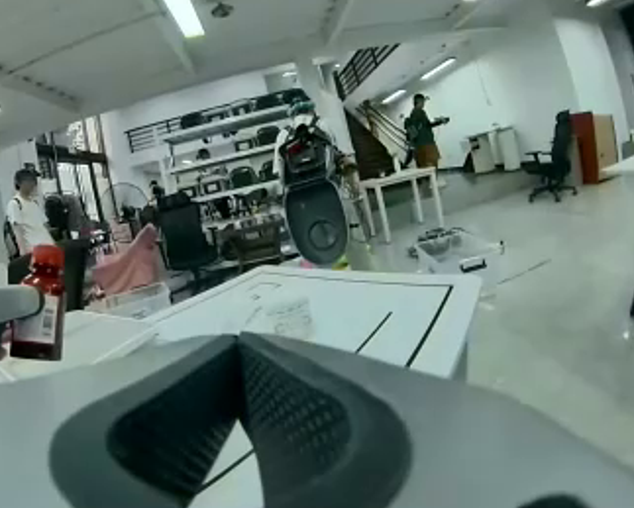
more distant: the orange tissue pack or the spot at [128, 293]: No orange tissue pack visible.
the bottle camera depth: 0.17m.
